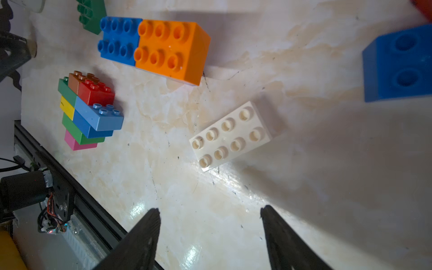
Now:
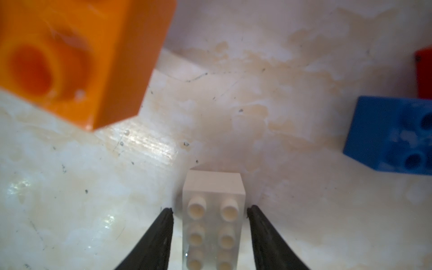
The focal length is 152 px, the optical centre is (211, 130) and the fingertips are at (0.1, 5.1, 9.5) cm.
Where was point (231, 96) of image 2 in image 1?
[255, 81]
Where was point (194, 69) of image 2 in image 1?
[231, 71]
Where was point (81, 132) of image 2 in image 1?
[177, 121]
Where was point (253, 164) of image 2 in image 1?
[280, 125]
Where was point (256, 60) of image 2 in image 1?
[267, 54]
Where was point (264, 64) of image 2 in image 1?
[273, 55]
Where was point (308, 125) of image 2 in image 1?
[320, 85]
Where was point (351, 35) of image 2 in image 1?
[336, 14]
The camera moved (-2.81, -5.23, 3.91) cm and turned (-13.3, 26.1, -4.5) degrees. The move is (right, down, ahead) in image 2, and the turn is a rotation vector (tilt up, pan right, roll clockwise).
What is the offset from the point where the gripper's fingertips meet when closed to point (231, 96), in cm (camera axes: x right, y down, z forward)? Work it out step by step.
Same point in image 1: (255, 81)
Lens distortion: small
With the camera's turn undone = (255, 81) rotated by (13.3, -26.1, 4.5) degrees = (190, 41)
Parallax in y = 41 - 96 = -55 px
Pixels from centre = 41 - 130 = -89 px
Depth = (focal length * move down - pixels from centre * move ahead) / parallax = (152 * (-5.23) - (-89) * 3.91) / (-55) = (-794.96 - (-347.99)) / (-55) = -446.97 / (-55) = 8.1 cm
Right of the camera = (x - centre x) * depth / focal length = (231 - 211) * 8.1 / 152 = 1.1 cm
Down from the camera = (y - centre y) * depth / focal length = (96 - 130) * 8.1 / 152 = -1.8 cm
From the fingertips = (right, down, depth) - fingertips = (1.1, -1.8, 8.1) - (0.1, 5.1, 9.5) = (1.0, -6.9, -1.4) cm
Would the fingertips close on that exact spot? no
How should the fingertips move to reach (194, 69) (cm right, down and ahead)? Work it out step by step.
Same point in image 1: (231, 71)
Lens distortion: small
With the camera's turn undone = (231, 71) rotated by (13.3, -26.1, 4.5) degrees = (165, 21)
Parallax in y = 21 - 69 = -48 px
Pixels from centre = 21 - 130 = -109 px
Depth = (focal length * move down - pixels from centre * move ahead) / parallax = (152 * (-5.23) - (-109) * 3.91) / (-48) = (-794.96 - (-426.19)) / (-48) = -368.77 / (-48) = 7.7 cm
Right of the camera: about -0.8 cm
Down from the camera: about -2.9 cm
From the fingertips = (right, down, depth) - fingertips = (-0.8, -2.9, 7.7) - (0.1, 5.1, 9.5) = (-0.9, -8.0, -1.8) cm
Would the fingertips close on that exact spot? no
